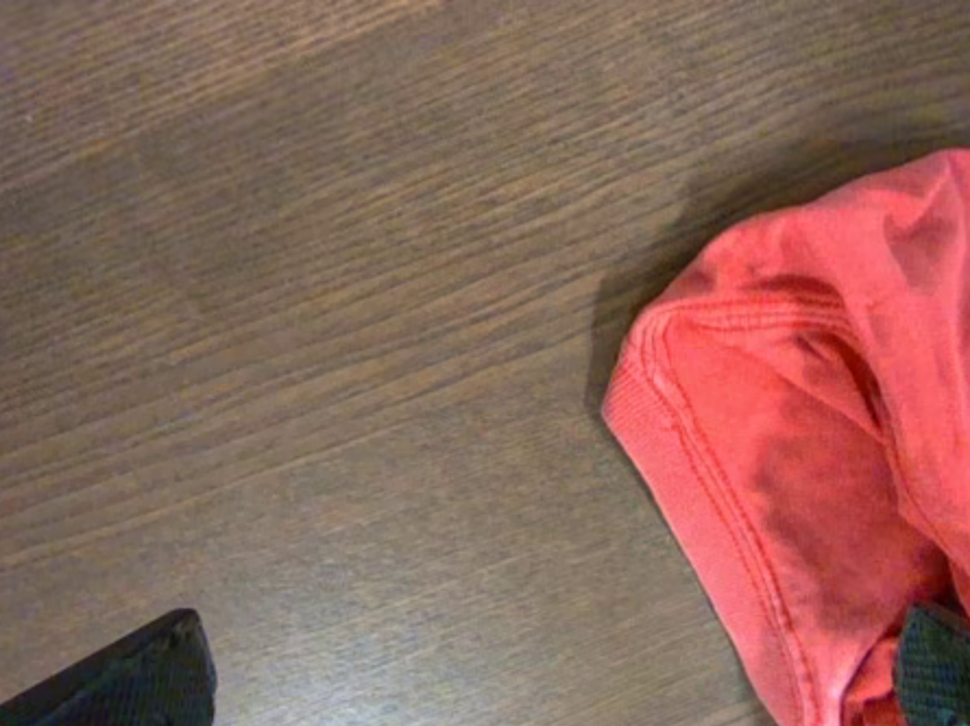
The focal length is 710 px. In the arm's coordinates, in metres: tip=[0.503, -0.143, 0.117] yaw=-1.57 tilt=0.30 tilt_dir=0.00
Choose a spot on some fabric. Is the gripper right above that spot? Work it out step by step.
Fabric: pixel (934, 391)
Spot straight below the gripper: (556, 442)
Error right in the image ~ 0.101 m
Error up in the image ~ 0.020 m
Image right, in the arm's axes = (cos(yaw), sin(yaw)) = (cos(-1.57), sin(-1.57)) = (0.001, -1.000)
Image up, in the arm's axes = (-sin(yaw), cos(yaw)) = (1.000, 0.001)
Move = error right * image right + error up * image up = 0.101 * (0.001, -1.000) + 0.020 * (1.000, 0.001) = (0.020, -0.101) m
Target = tip + move = (0.503, -0.143) + (0.020, -0.101) = (0.523, -0.244) m
Distance to move = sqrt(0.020**2 + (-0.101)**2) = 0.103 m
Lined up (within 0.02 m)? 0.103 >= 0.02, so no
